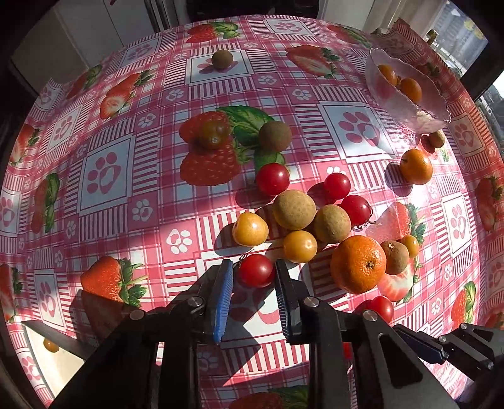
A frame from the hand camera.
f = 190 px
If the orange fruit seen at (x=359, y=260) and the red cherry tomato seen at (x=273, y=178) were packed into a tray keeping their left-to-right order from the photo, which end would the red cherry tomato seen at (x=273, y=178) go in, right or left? Left
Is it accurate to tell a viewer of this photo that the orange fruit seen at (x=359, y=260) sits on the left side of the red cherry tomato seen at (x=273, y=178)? No
